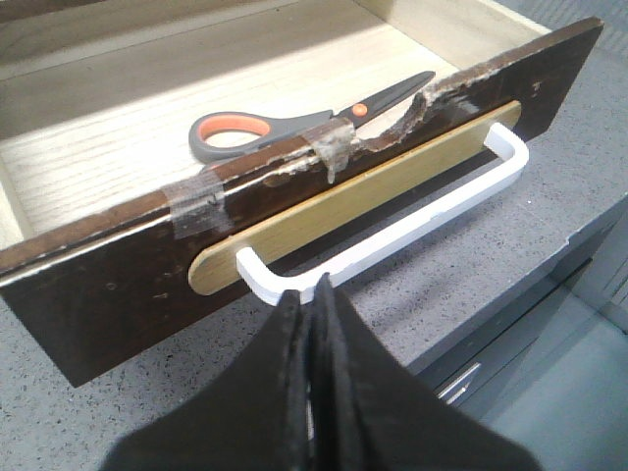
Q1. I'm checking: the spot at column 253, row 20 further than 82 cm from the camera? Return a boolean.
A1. False

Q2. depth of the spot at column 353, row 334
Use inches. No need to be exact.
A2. 3 in from the camera.

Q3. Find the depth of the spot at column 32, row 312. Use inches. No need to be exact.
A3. Its depth is about 6 in.

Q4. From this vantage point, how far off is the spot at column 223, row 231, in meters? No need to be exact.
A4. Around 0.18 m.

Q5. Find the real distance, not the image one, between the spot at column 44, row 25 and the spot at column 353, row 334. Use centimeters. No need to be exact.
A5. Somewhere around 34 cm.

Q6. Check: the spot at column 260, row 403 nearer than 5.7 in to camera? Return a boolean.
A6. True

